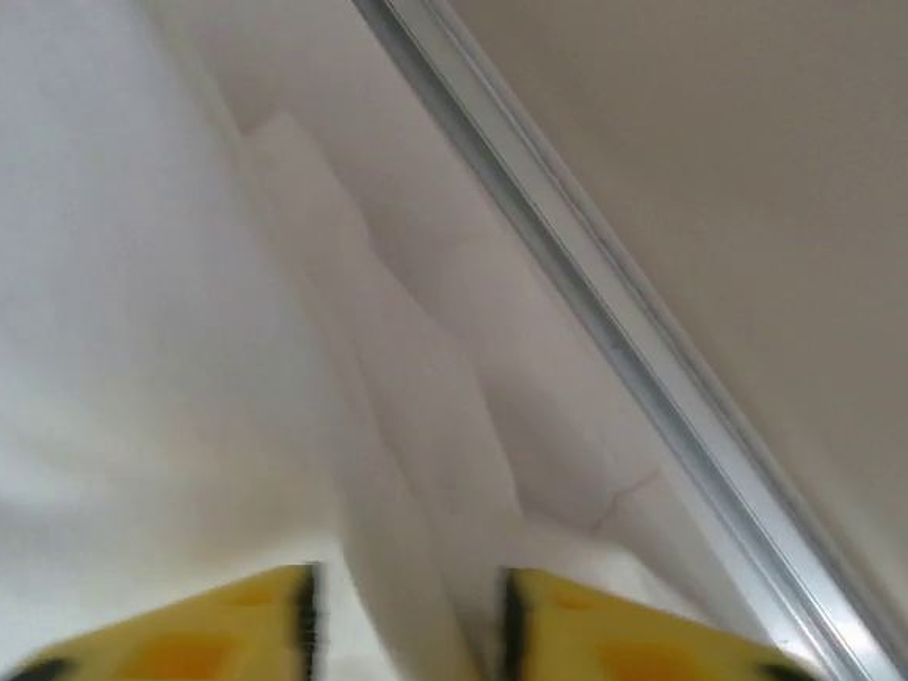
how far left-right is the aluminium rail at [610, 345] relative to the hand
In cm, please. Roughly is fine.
5 centimeters to the right.

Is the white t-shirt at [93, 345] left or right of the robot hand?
Left.

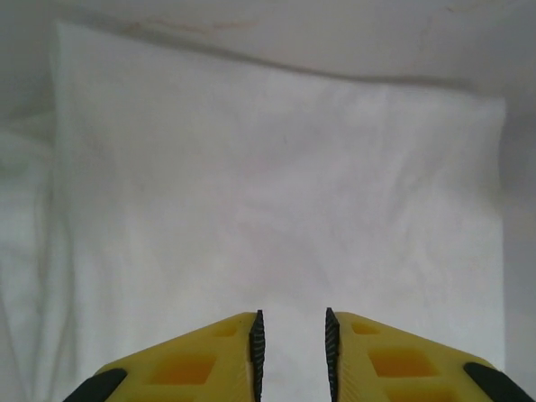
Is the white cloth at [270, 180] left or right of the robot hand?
Left.

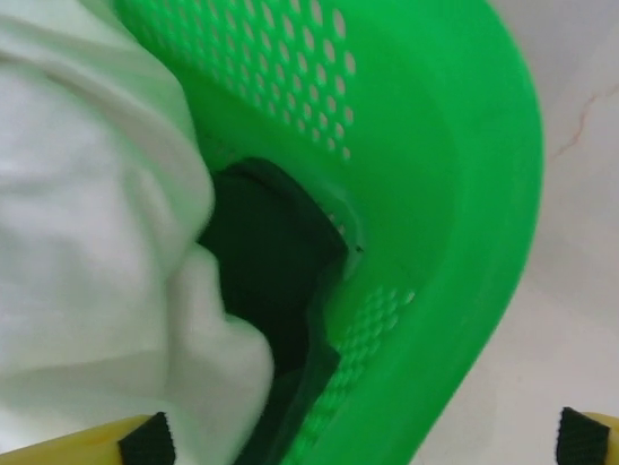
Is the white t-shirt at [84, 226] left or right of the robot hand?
Left.

